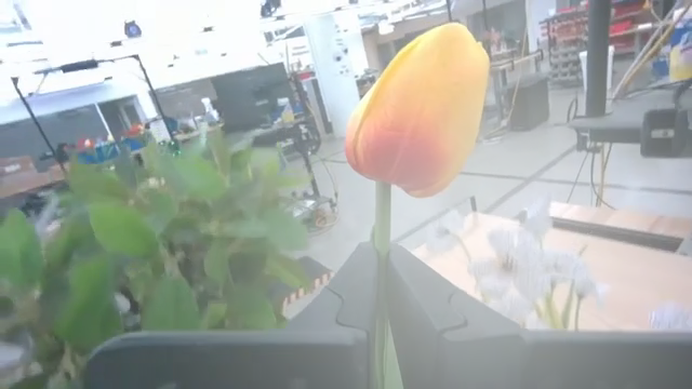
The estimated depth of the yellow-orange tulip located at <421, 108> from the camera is 3.1 inches.
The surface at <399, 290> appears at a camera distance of 3.2 inches.
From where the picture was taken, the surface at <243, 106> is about 118.8 inches away.
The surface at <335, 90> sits 195.9 inches from the camera.
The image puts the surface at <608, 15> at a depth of 35.4 inches.
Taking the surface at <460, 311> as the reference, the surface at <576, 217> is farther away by 29.1 inches.
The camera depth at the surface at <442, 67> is 3.1 inches.
